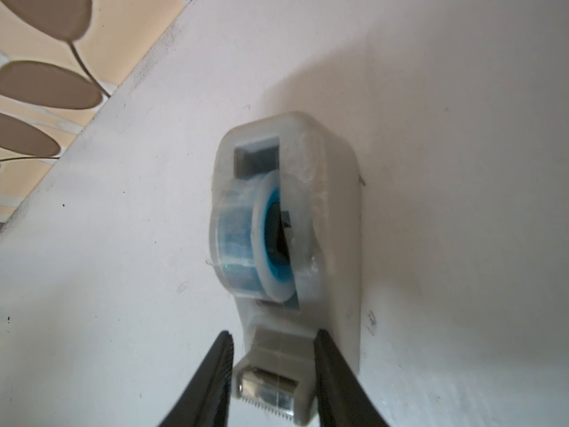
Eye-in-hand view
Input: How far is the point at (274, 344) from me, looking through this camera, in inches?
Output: That's 4.4 inches.
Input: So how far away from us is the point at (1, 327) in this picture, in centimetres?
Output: It's 38.0 centimetres away.
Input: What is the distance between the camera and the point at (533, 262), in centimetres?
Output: Maybe 9.7 centimetres.
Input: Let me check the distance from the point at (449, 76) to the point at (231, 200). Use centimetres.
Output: Close to 11.2 centimetres.
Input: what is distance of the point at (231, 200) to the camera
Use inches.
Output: The camera is 3.5 inches from the point at (231, 200).
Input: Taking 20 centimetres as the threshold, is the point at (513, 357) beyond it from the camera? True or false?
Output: false
